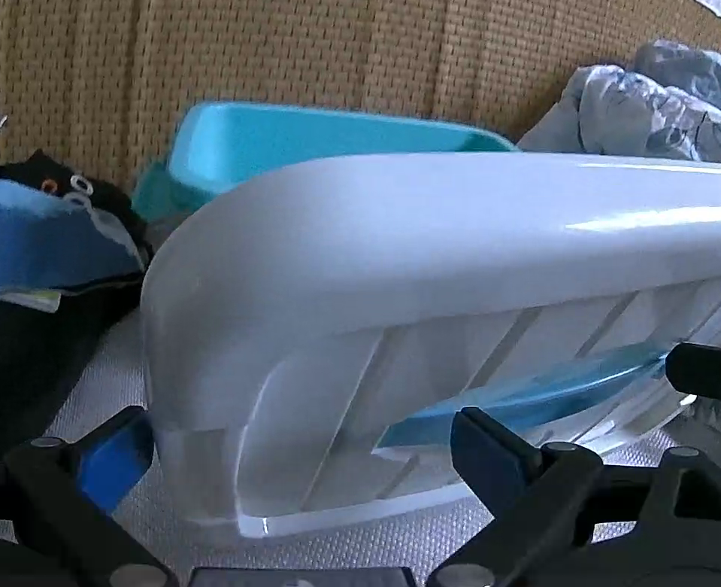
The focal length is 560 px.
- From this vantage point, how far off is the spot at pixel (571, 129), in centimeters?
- approximately 52.4 centimeters
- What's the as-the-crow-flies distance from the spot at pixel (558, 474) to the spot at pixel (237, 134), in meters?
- approximately 0.392 meters
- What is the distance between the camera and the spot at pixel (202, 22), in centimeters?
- approximately 51.0 centimeters
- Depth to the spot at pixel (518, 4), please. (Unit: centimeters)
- approximately 58.2 centimeters
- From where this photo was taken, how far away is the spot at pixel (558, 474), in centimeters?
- approximately 8.6 centimeters
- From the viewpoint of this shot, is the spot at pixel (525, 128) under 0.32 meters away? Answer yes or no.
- no
